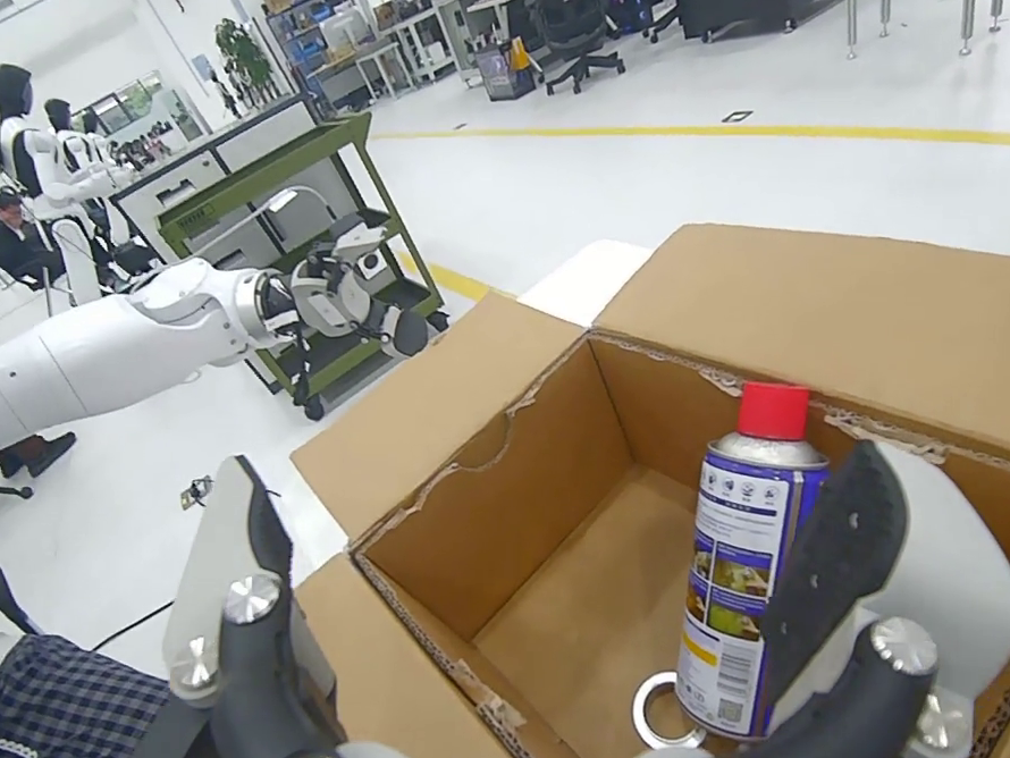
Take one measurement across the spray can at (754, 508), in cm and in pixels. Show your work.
Actual size ≈ 19.5 cm
Edges: (702, 725), (785, 386)
Apparent size = √((785 − 702)² + (725 − 386)²) = 349 px
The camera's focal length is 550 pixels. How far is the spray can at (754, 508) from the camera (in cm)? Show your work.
Distance = focal length × actual size ÷ apparent size = 550 × 19.5 ÷ 349 = 30.7 cm
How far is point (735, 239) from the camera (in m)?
0.39
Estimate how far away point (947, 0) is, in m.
2.60
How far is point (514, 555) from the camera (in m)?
0.43
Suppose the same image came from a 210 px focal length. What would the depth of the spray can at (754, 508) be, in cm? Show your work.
Distance = focal length × actual size ÷ apparent size = 210 × 19.5 ÷ 349 = 11.7 cm
